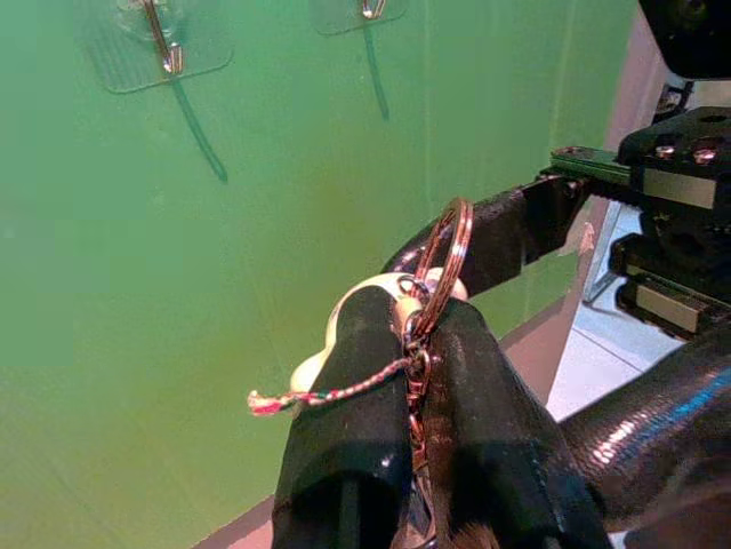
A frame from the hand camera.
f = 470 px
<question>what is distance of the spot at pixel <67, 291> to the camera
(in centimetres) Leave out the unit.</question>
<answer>21.2</answer>
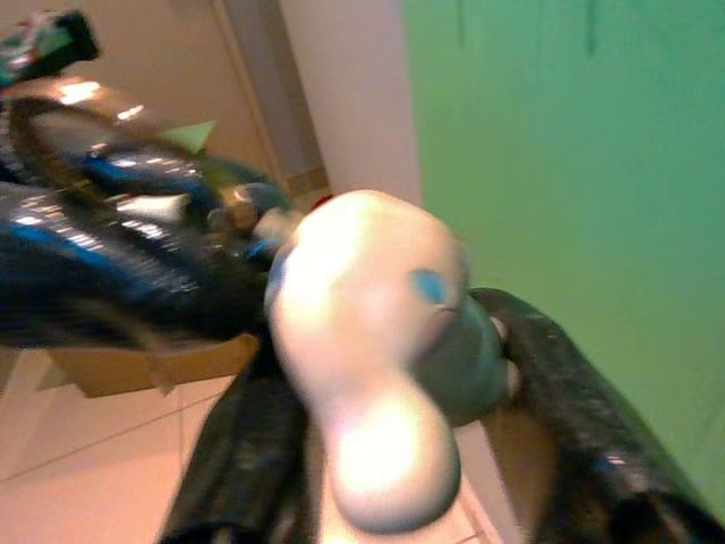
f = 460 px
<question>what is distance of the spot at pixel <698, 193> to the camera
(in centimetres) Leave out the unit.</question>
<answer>16.7</answer>
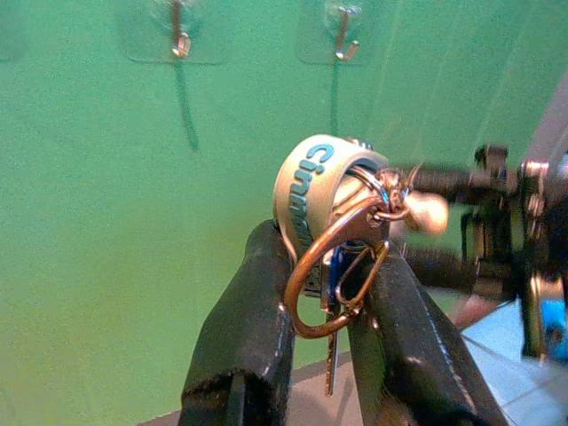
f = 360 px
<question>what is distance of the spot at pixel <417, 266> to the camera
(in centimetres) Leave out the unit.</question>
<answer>14.8</answer>
